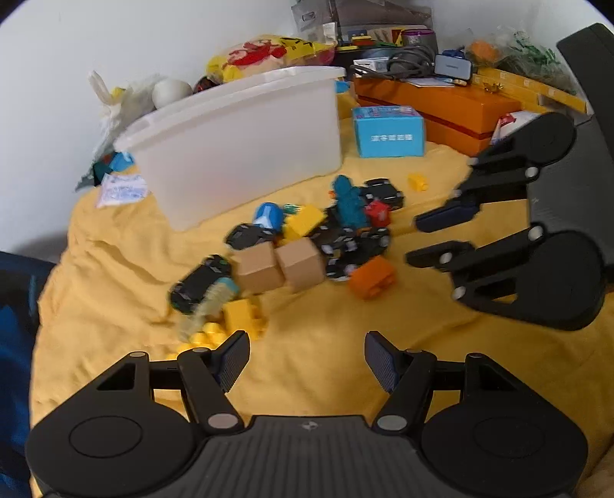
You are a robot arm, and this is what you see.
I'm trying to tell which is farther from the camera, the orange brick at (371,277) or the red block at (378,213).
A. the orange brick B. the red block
B. the red block
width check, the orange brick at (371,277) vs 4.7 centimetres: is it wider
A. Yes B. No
B. No
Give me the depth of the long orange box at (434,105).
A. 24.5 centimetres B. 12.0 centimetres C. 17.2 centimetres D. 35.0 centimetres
D. 35.0 centimetres
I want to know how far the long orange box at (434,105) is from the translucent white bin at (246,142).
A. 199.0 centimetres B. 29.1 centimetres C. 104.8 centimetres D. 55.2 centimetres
B. 29.1 centimetres
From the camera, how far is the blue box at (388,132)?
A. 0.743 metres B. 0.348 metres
B. 0.348 metres
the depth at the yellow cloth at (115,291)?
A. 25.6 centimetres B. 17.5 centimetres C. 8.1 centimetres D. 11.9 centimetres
A. 25.6 centimetres
